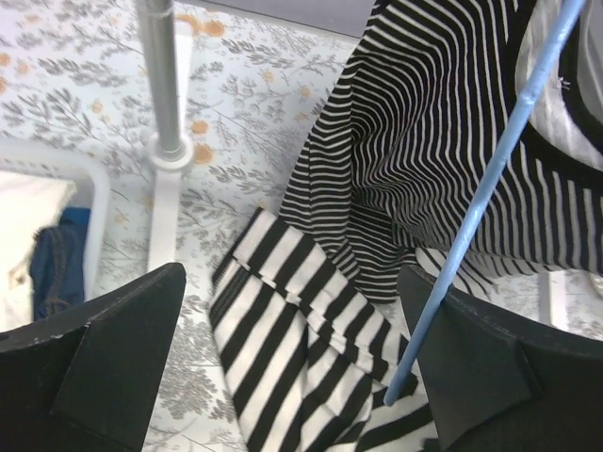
Question: which way would the perforated white basket at (28, 157) have to go, left or right, to be in the middle of the frame horizontally?
Answer: right

Question: State whether the black-and-white striped garment at (311, 355) appears to the right or left of the fingertips in the image.
Answer: right

Question: Does a 60 mm forward stroke of the gripper leave the fingertips short of the black-and-white striped garment at (311, 355)? True or false?
Answer: true

Question: Within the camera frame, is the black-and-white striped garment at (311, 355) situated up or down from the perforated white basket at (28, 157)?
Answer: down

